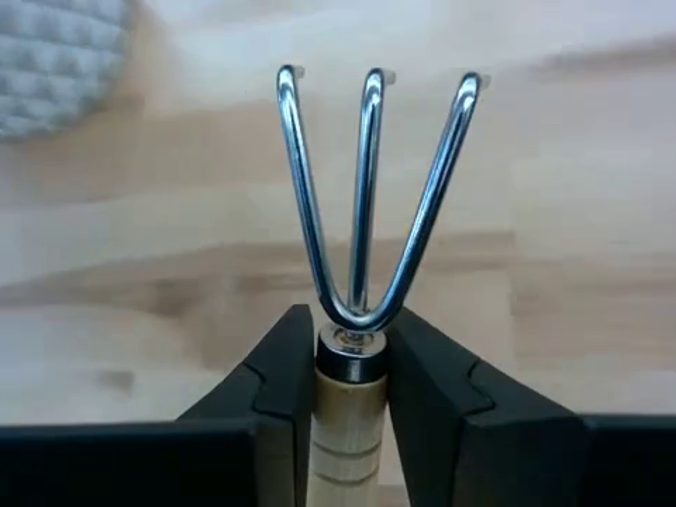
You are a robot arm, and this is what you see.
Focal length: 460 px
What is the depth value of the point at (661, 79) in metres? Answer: The distance between the lens and the point at (661, 79) is 0.185 m.
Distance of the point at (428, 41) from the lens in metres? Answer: Looking through the camera, the point at (428, 41) is about 0.208 m away.
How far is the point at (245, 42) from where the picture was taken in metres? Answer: The point at (245, 42) appears at a camera distance of 0.230 m.
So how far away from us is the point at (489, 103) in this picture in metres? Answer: The z-distance from the camera to the point at (489, 103) is 0.198 m.
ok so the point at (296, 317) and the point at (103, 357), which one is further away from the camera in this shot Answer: As for the point at (296, 317) and the point at (103, 357), the farther away is the point at (103, 357).
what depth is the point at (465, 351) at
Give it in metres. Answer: From where the picture was taken, the point at (465, 351) is about 0.081 m away.
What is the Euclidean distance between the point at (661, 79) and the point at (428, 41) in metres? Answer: Measured in 3D, the distance from the point at (661, 79) to the point at (428, 41) is 0.093 m.
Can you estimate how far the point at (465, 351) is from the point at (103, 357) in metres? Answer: The Euclidean distance from the point at (103, 357) to the point at (465, 351) measures 0.201 m.
